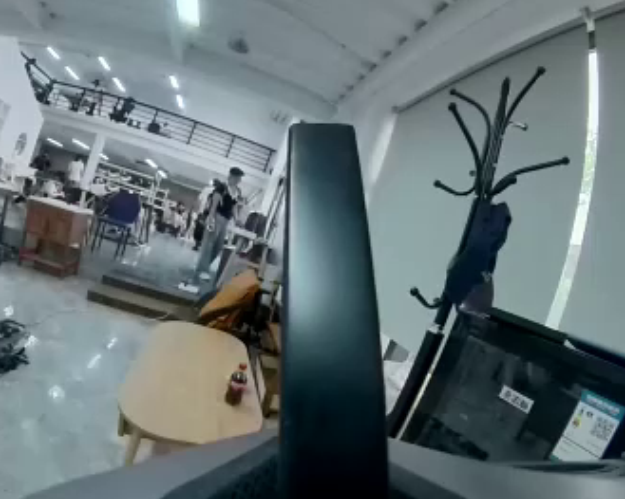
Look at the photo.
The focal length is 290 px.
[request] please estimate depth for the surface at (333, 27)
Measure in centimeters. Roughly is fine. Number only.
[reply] 221
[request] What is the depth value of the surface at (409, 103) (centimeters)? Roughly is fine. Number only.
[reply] 242
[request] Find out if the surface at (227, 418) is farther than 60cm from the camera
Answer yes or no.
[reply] yes
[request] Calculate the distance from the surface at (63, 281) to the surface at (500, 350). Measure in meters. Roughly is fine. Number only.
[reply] 3.64
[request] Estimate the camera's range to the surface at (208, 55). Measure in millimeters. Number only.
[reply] 2988
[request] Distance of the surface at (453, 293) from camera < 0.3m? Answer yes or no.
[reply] no
